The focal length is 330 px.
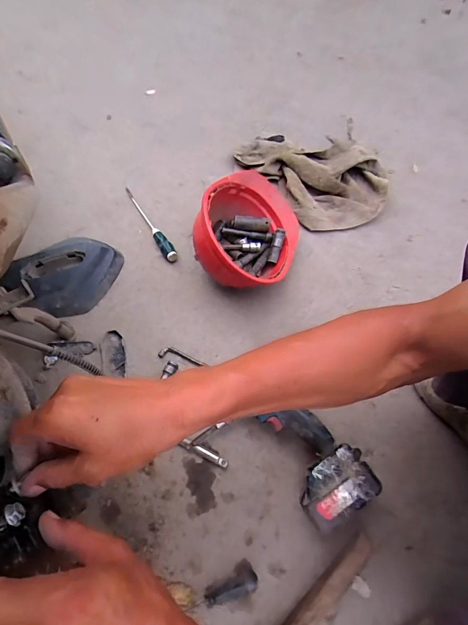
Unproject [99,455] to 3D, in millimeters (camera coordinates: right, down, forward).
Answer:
(-99, 105, 242)

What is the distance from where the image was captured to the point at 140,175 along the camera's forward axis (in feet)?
3.022

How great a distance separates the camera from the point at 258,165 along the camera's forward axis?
35.65 inches

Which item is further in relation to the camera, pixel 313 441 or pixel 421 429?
pixel 421 429

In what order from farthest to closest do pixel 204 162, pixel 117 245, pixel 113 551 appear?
pixel 204 162 → pixel 117 245 → pixel 113 551

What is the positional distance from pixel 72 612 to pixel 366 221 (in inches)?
33.99

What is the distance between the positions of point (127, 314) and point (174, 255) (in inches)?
7.02

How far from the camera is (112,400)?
0.834 feet

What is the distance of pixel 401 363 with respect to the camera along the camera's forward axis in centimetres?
32.3

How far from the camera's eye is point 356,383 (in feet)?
1.030

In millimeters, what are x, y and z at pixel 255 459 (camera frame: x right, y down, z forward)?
(37, 252, 565)

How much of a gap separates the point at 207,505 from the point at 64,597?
372mm

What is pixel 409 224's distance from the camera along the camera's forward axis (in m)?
0.840

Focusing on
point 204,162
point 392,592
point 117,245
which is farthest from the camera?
point 204,162

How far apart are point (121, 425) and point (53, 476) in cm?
7.0

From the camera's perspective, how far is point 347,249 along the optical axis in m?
0.803

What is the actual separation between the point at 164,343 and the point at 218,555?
1.213 feet

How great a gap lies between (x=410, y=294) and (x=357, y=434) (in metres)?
0.340

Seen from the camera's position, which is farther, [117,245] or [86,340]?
[117,245]

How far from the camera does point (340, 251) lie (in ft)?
2.622

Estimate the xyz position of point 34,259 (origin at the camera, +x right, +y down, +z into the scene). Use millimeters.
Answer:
(-429, -114, 710)

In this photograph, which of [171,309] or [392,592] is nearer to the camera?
[392,592]

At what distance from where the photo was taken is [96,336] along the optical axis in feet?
2.192
